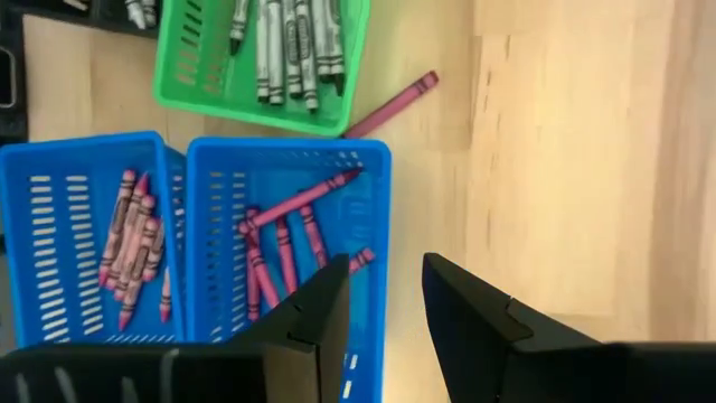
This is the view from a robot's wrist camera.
The pink crayon near column 282, row 227, left or right of the fingertips, and how much?
Left: 0.059 m
remaining gripper advance to the green tray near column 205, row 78?
0.150 m
Lateral shift needed to align the end effector with the magenta crayon near column 339, row 180?
Left: 0.020 m
Determine the axial distance between the fingertips and the magenta crayon near column 339, row 180.
0.124 m
Sideways and up-down adjustment to point the claw at the green tray?
Left: 0.107 m and up: 0.049 m
With 0.05 m more along my pointing direction, would I still be short of the red crayon near column 364, row 256? Yes or no?
Yes
Still short of the pink crayon near column 282, row 227 after the jaws advance 0.074 m straight ahead? Yes or no?
Yes
